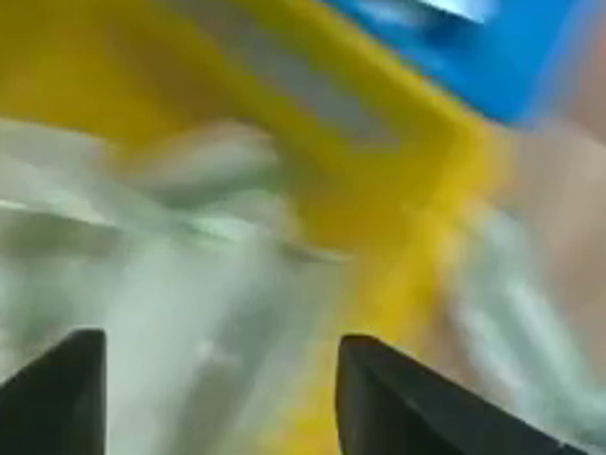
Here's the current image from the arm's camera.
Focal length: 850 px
Find the distance between the spot at (110, 318) and the camera. Roughly is fine.
Answer:
0.17 meters
I need to know which of the spot at (352, 219) and the spot at (399, 250) is farther from the camera.
Answer:
The spot at (352, 219)
Let me know whether the spot at (6, 266) is farther from the camera than 0.2 meters.
Answer:
No
Checking: how far is the spot at (94, 217) from my camera right now? Roughly is fine.
Answer:
0.17 meters
Is the spot at (66, 248) more distant from the camera than 0.085 meters?
Answer:
Yes
Find the depth of the spot at (373, 94). Roughly is fine.
Answer:
0.19 meters
Can you estimate how far the spot at (94, 217) is from the spot at (110, 318)? Roughly is fine.
Answer:
0.02 meters
